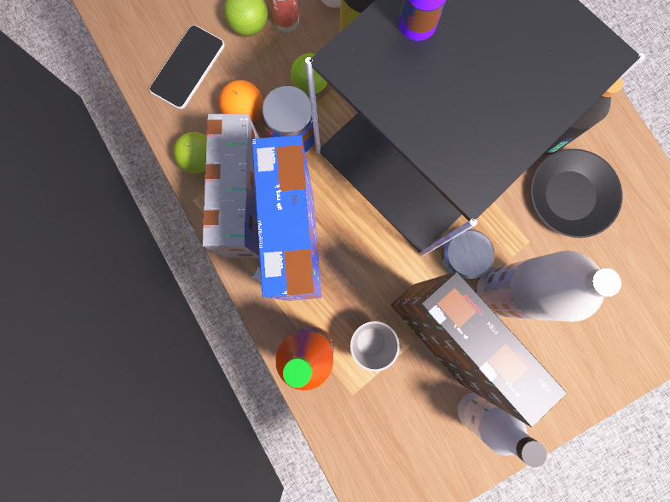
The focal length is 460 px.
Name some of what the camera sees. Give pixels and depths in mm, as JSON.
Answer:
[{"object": "phone", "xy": [187, 66], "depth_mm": 840}, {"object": "box", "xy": [230, 187], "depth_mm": 660}, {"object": "plate", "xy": [576, 193], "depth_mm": 815}, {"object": "can", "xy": [469, 254], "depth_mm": 769}]

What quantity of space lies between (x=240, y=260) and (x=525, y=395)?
1.654 feet

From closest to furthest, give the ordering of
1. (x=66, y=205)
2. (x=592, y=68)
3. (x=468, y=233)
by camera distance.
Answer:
1. (x=592, y=68)
2. (x=468, y=233)
3. (x=66, y=205)

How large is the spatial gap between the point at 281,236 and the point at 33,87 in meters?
1.067

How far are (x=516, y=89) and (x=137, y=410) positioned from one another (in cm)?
79.8

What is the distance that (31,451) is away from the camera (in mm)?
549

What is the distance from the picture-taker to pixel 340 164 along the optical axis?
81.5 cm

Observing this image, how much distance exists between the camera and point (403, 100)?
51.7 centimetres

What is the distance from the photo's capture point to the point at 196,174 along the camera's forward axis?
0.824 metres

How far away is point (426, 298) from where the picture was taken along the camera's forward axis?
0.510 meters

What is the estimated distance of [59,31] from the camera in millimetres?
1569

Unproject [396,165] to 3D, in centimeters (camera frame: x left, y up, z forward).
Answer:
(-11.0, 15.2, 81.4)

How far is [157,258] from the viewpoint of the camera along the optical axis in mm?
1399

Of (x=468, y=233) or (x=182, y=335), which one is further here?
(x=182, y=335)

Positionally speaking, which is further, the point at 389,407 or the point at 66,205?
the point at 66,205

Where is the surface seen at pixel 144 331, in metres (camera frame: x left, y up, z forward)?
(0.432, -0.182, 1.034)

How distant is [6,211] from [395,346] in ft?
2.242

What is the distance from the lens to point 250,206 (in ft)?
2.265
